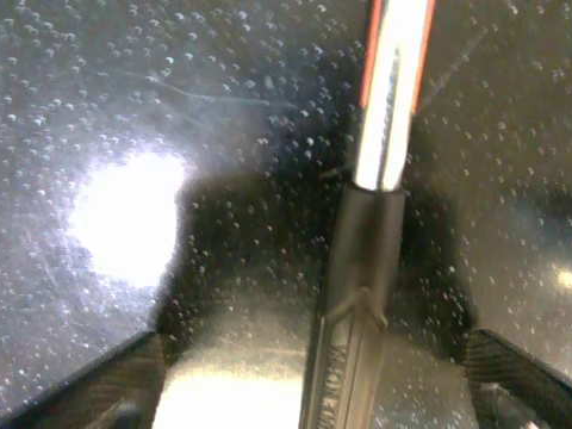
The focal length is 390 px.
Estimate the true distance between the spot at [188, 147] and the spot at [148, 366]. In cm, please.
=> 5.2
please estimate depth for the spot at [148, 366]
In cm, please.
=> 9.3
If I'm looking through this camera, how far away is the spot at [559, 144] (cm)?
=> 8.1
Calculate the distance from the spot at [82, 105] to the spot at [402, 390]. In cm, please.
=> 10.1
Work out how far the spot at [188, 147] is from the camera's viewpoint. In cm, please.
=> 8.6
The spot at [86, 148] and the spot at [559, 144]: distance (cm)?
=> 10.3
Would you say the spot at [402, 390] lies more than 7.5 cm from where the camera is?
=> Yep
